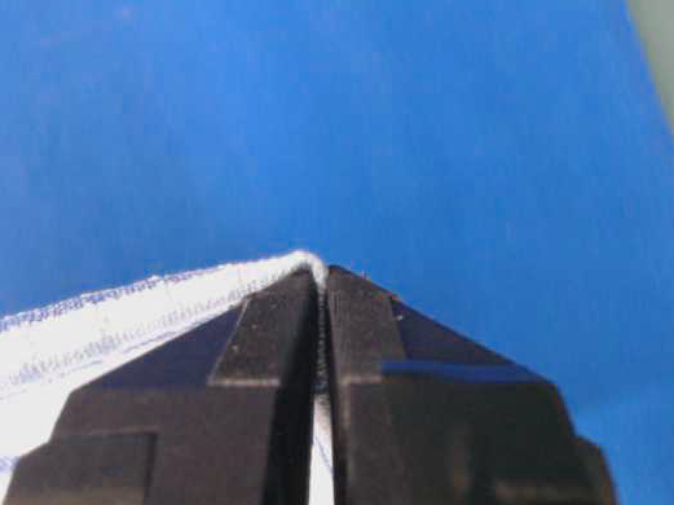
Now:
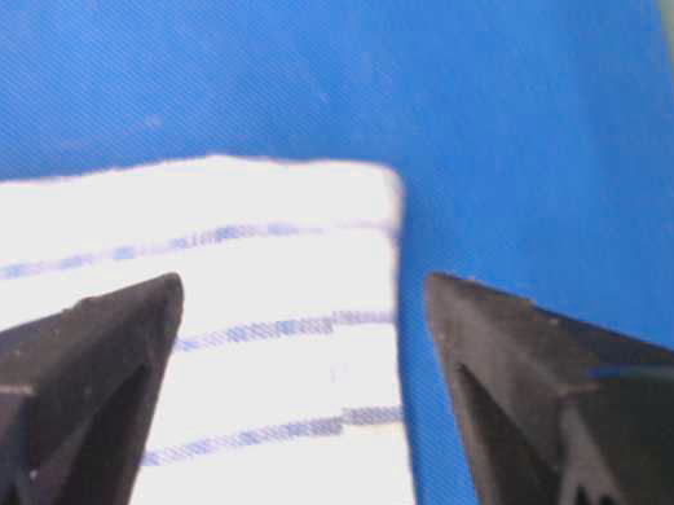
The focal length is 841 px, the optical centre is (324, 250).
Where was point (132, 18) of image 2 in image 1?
[76, 0]
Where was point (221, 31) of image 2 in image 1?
[159, 4]
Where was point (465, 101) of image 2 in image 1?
[393, 48]
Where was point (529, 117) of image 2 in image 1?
[456, 57]
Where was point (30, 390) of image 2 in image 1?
on the gripper
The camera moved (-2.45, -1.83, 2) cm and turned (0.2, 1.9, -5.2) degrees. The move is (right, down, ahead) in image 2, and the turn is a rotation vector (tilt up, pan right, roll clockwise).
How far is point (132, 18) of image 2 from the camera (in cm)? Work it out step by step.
Same point in image 1: (76, 0)
Lens distortion: small
Corrected for the turn = (76, 0) rotated by (-0.2, -1.9, 5.2) degrees = (70, -22)
Disparity in x = 70 − 132 = -62 px
Pixels from centre = 70 − 324 = -254 px
Depth = (focal length × move right − pixels from centre × move ahead) / disparity = (841 × (-2.45) − (-254) × 2) / (-62) = (-2060.45 − (-508)) / (-62) = -1552.45 / (-62) = 25.0 cm
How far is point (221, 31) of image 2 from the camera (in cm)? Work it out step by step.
Same point in image 1: (159, 4)
Lens distortion: small
Corrected for the turn = (159, 4) rotated by (-0.2, -1.9, 5.2) degrees = (153, -10)
Disparity in x = 153 − 221 = -68 px
Pixels from centre = 153 − 324 = -171 px
Depth = (focal length × move right − pixels from centre × move ahead) / disparity = (841 × (-2.45) − (-171) × 2) / (-68) = (-2060.45 − (-342)) / (-68) = -1718.45 / (-68) = 25.3 cm
